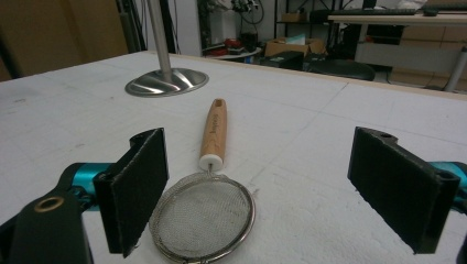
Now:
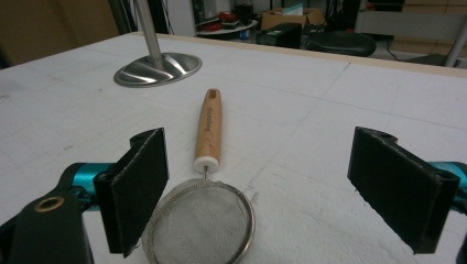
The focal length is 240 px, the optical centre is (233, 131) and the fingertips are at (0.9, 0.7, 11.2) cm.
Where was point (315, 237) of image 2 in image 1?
[312, 228]
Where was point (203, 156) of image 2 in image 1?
[208, 154]
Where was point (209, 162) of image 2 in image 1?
[214, 159]
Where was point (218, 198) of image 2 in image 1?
[221, 191]
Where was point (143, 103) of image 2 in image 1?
[152, 111]
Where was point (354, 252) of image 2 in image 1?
[348, 242]
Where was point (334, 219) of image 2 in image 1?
[330, 214]
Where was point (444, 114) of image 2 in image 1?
[435, 129]
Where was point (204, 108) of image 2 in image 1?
[210, 114]
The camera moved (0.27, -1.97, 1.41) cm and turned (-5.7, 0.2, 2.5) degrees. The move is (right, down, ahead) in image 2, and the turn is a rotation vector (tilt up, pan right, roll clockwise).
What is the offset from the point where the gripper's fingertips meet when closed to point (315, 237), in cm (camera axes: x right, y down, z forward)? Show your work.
In image 1: (312, 228)
Lens distortion: small
Corrected for the turn = (312, 228) rotated by (5.7, -0.2, -2.5) degrees = (312, 198)
Disparity in y = 198 - 237 = -39 px
Pixels from centre = 198 - 131 = 67 px
Depth = (focal length * move down - pixels from centre * move ahead) / disparity = (240 * (-1.97) - 67 * 1.41) / (-39) = (-472.8 - 94.47) / (-39) = -567.27 / (-39) = 14.5 cm
Right of the camera = (x - centre x) * depth / focal length = (315 - 233) * 14.5 / 240 = 5.0 cm
Down from the camera = (y - centre y) * depth / focal length = (237 - 131) * 14.5 / 240 = 6.4 cm
Offset = (right, down, depth) - fingertips = (5.0, 6.4, 14.5) - (0.9, 0.7, 11.2) = (4.1, 5.7, 3.3) cm
Would the fingertips close on that exact spot? no
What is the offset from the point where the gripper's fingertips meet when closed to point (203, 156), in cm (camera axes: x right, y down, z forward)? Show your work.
In image 1: (208, 154)
Lens distortion: small
Corrected for the turn = (208, 154) rotated by (5.7, -0.2, -2.5) degrees = (208, 131)
Disparity in y = 131 - 156 = -25 px
Pixels from centre = 131 - 131 = 0 px
Depth = (focal length * move down - pixels from centre * move ahead) / disparity = (240 * (-1.97) - 0 * 1.41) / (-25) = (-472.8 - 0) / (-25) = -472.8 / (-25) = 18.9 cm
Right of the camera = (x - centre x) * depth / focal length = (203 - 233) * 18.9 / 240 = -2.4 cm
Down from the camera = (y - centre y) * depth / focal length = (156 - 131) * 18.9 / 240 = 2.0 cm
Offset = (right, down, depth) - fingertips = (-2.4, 2.0, 18.9) - (0.9, 0.7, 11.2) = (-3.3, 1.3, 7.7) cm
Would the fingertips close on that exact spot? no
